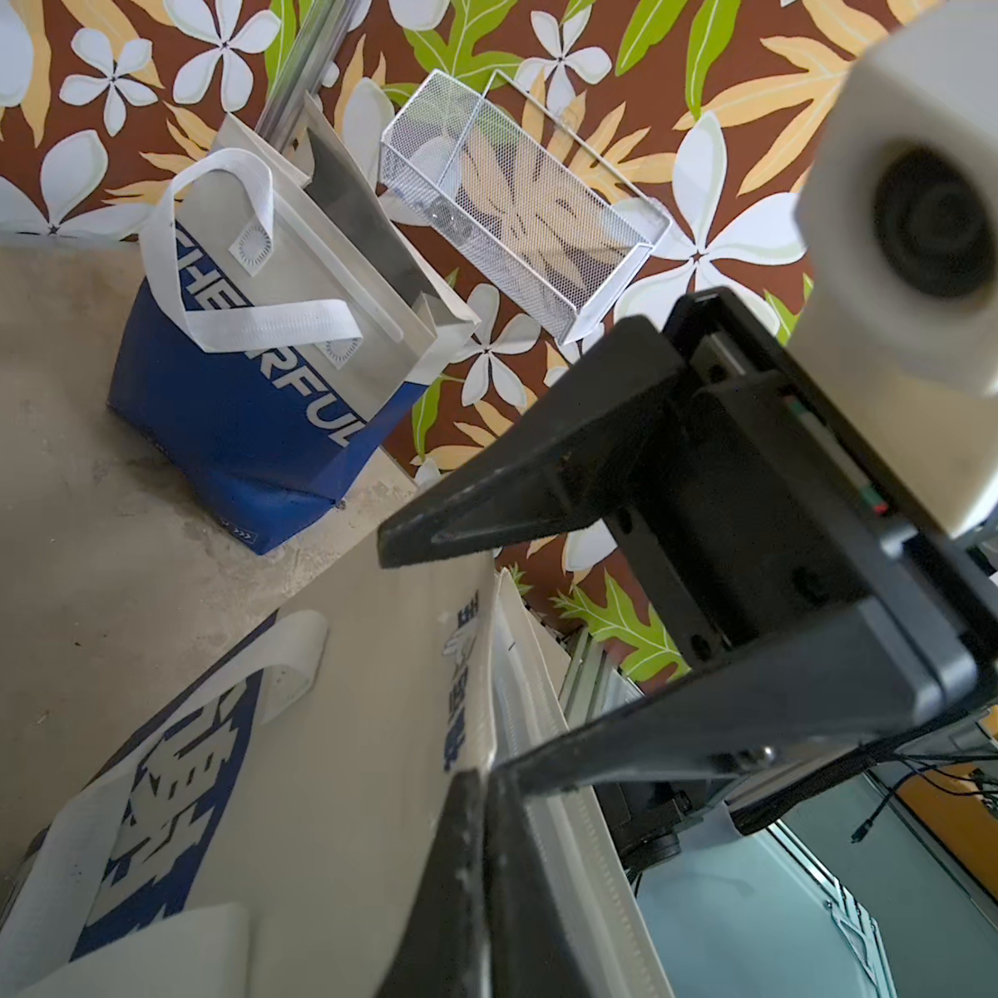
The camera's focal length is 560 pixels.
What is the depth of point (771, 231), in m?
0.577
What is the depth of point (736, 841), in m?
0.718
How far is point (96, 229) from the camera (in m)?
0.652
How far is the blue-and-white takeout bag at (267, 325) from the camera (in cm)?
44.3
